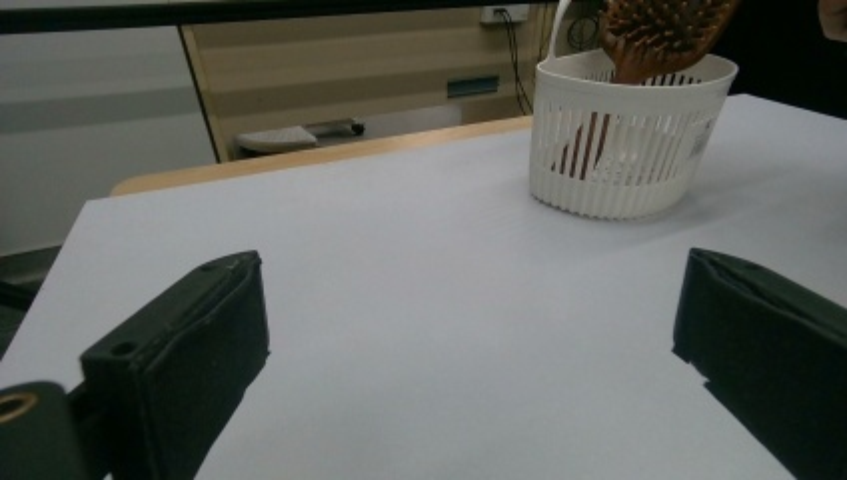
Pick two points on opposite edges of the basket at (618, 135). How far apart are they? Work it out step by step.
True span ≈ 12.8 cm
Opposite edges: (536, 94), (700, 155)
Span in pixels = √((700 - 536)² + (155 - 94)²) = 175 px
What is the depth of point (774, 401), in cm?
7.2
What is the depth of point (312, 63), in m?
1.337
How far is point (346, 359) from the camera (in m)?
0.220
